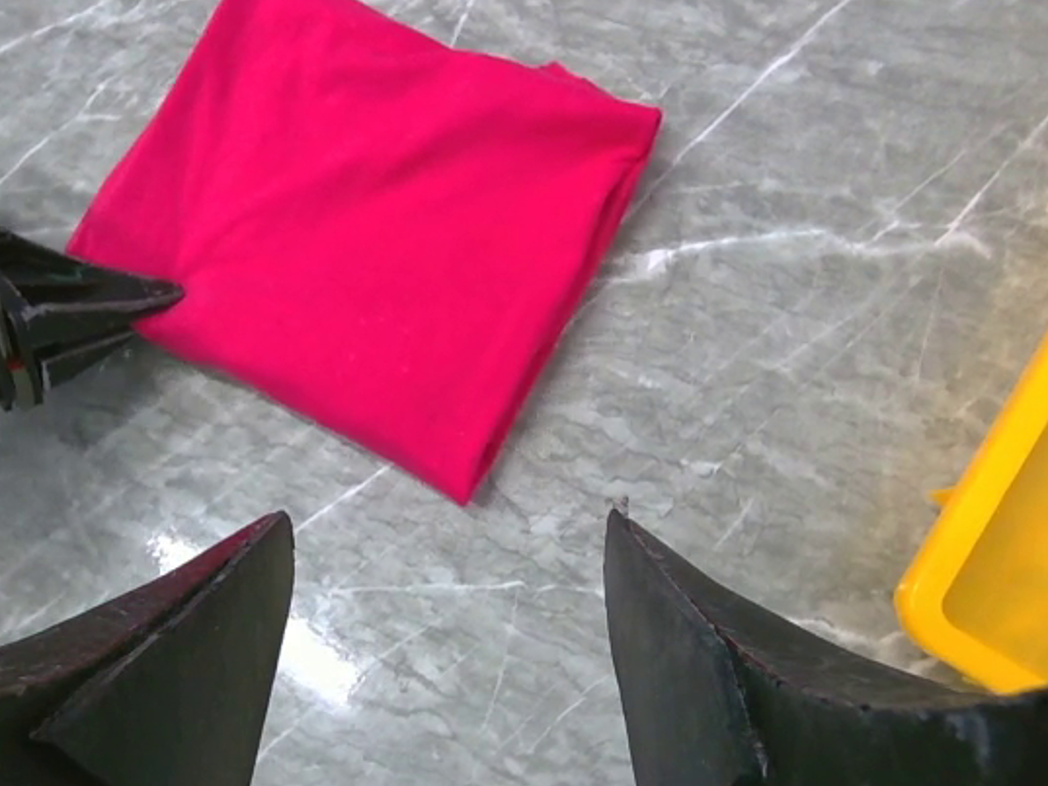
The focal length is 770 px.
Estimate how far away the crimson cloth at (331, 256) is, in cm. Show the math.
Real span ≈ 20.3 cm
Edges: (262, 390), (444, 44)
Span in the image = √((444 - 262)² + (390 - 44)²) = 391 px
Depth = focal length · real span / span in the image = 770 · 20.3 / 391 = 40.0 cm
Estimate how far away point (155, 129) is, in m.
0.41
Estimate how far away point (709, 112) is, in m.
0.39
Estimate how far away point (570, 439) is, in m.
0.37
